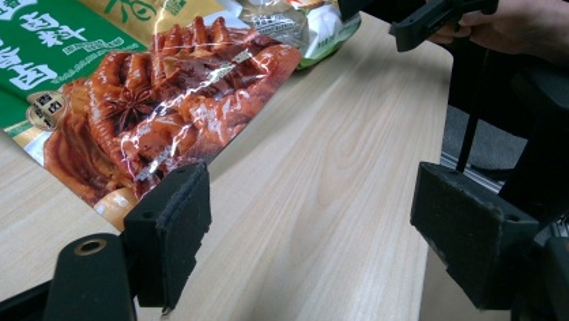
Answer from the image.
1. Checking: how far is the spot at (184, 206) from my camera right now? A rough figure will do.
roughly 3 inches
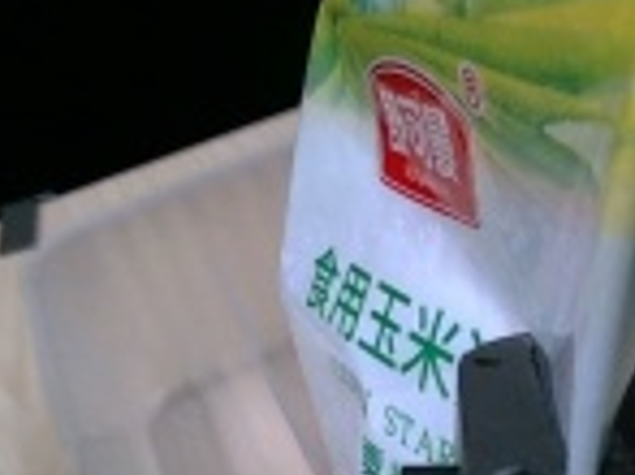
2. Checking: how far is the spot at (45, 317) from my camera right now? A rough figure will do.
roughly 14 inches
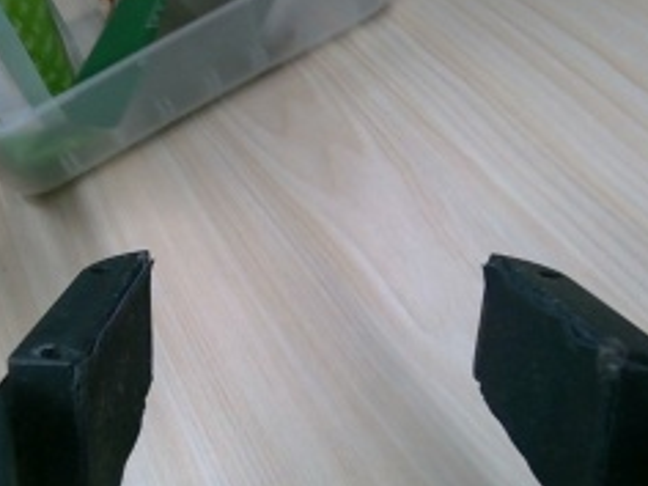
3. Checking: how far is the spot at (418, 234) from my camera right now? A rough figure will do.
roughly 9 inches
